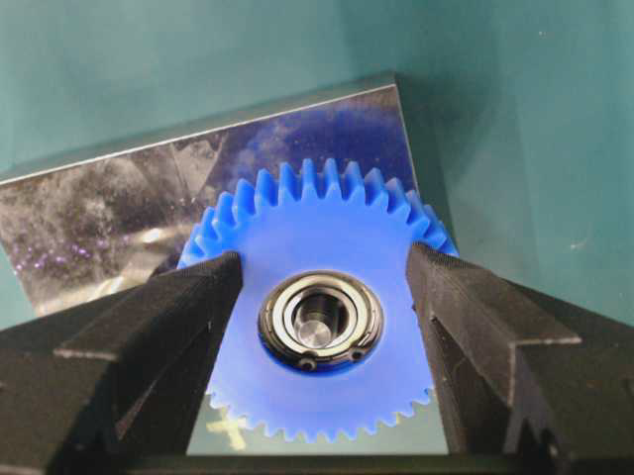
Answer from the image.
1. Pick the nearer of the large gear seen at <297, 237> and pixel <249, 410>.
The large gear seen at <297, 237>.
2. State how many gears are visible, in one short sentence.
There is one gear.
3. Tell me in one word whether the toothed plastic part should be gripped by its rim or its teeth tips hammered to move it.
Rim
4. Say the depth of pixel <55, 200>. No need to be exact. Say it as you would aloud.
Twenty-two centimetres.
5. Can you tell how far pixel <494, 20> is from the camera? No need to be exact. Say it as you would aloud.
Twenty-one centimetres.
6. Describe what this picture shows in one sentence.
A blue plastic gear with a metal bearing at its center sits between two dark gripper fingers, over a shiny metal plate on a teal surface.
